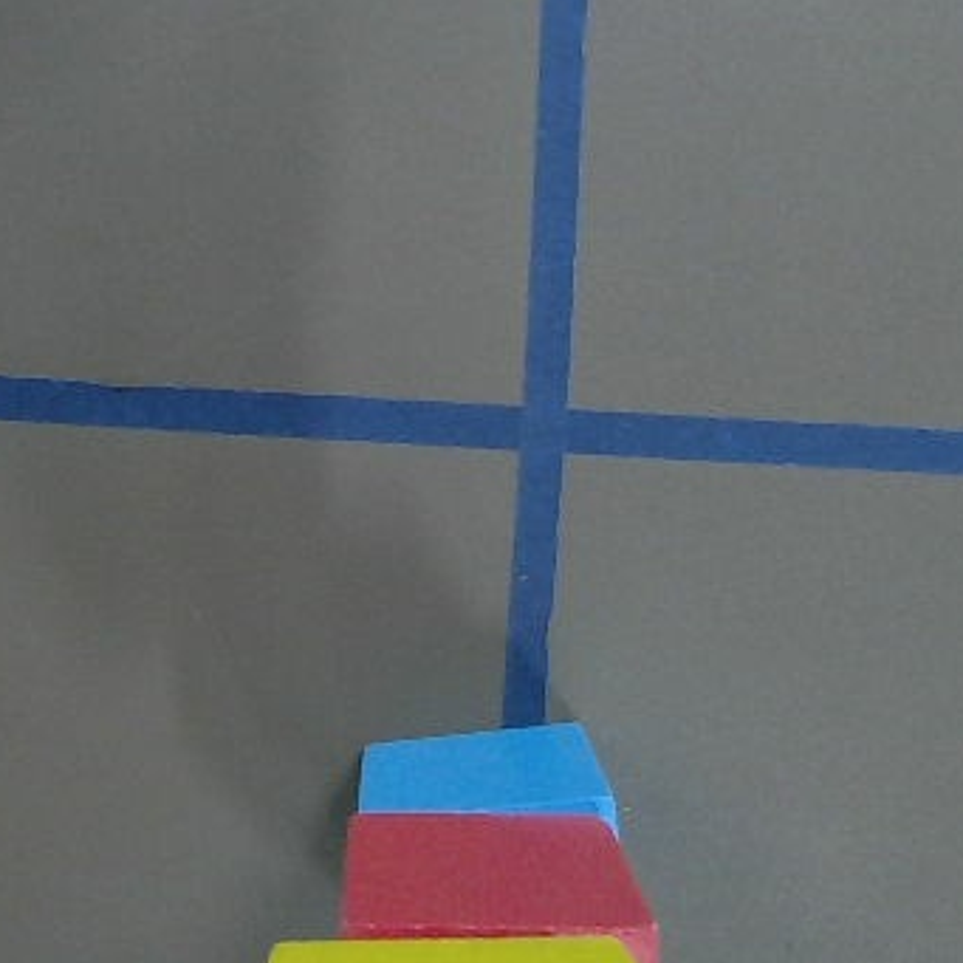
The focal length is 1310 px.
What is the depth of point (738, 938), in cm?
30.4
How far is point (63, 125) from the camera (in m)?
0.290
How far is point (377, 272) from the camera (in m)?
0.292
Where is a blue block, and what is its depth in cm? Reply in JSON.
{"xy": [543, 769], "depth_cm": 27.2}
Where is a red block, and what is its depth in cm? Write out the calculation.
Pixel: (422, 871)
Opposite edges: (348, 857), (649, 904)
Size in pixels = √((649 - 348)² + (904 - 857)²) = 305 px
True size ≈ 5.4 cm
Distance = focal length · true size / size in pixels = 1310 · 5.4 / 305 = 23.2 cm
